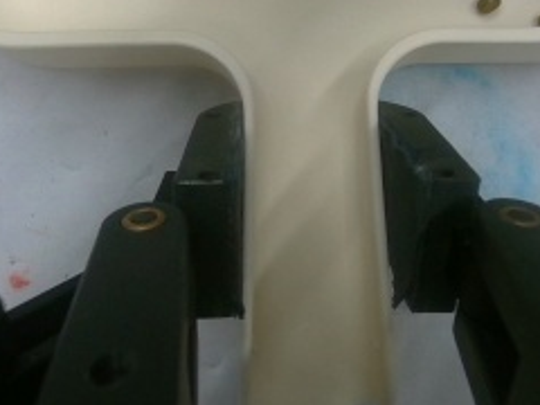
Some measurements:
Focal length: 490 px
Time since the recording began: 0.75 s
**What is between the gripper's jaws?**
A cream-coloured handle or bar

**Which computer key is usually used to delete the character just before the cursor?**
The Backspace key

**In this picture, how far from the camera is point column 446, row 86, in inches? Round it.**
4 inches.

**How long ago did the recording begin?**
The recording began 0.75 seconds ago.

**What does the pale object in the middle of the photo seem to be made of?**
It seems to be made of smooth, hard plastic.

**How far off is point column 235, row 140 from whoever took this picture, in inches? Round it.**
3 inches.

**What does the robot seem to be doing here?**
It seems to be grasping part of an object, perhaps to pick it up or move it.

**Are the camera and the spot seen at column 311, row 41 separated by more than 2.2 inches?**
Yes.

